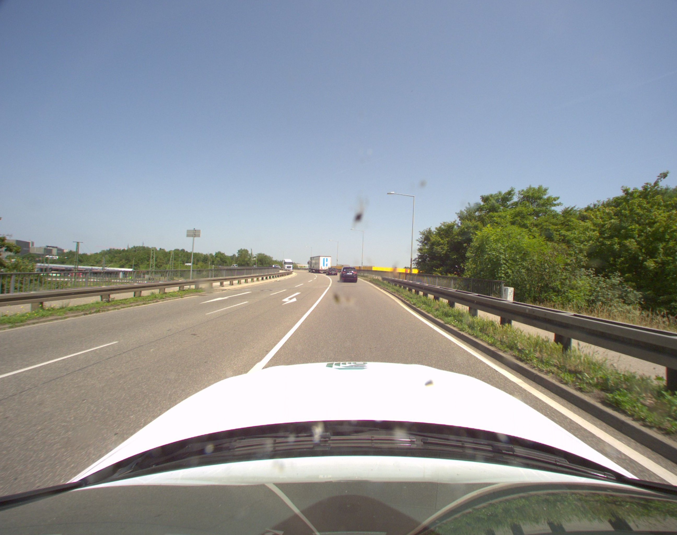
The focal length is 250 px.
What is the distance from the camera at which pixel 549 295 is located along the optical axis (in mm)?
8485

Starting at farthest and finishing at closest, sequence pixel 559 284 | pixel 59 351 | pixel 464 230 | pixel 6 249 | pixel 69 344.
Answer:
pixel 464 230 → pixel 6 249 → pixel 559 284 → pixel 69 344 → pixel 59 351

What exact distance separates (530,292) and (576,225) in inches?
482

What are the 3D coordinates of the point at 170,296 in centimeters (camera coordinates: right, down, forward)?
(-819, 140, 1198)

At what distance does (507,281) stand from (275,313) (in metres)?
8.95

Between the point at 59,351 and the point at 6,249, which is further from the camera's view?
the point at 6,249

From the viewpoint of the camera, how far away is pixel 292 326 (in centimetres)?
674

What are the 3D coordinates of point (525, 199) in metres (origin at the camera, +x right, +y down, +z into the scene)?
(16.34, -5.90, 22.69)

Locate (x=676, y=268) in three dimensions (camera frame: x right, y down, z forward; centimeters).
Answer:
(1084, 9, 823)

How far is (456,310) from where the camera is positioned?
707 cm

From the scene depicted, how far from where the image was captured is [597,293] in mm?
8375

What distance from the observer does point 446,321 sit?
20.6 feet

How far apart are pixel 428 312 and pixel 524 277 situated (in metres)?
4.29

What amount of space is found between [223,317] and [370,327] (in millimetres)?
4513

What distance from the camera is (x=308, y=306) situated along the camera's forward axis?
1005cm

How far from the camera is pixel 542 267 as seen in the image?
348 inches

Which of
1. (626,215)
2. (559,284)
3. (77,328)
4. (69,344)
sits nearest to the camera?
(69,344)

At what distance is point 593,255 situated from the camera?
37.5 ft

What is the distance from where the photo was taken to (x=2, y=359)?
426cm

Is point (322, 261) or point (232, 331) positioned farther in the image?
point (322, 261)

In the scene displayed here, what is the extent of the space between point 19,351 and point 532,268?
14.1 m

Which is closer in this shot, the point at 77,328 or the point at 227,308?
the point at 77,328

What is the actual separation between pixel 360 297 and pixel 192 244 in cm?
970
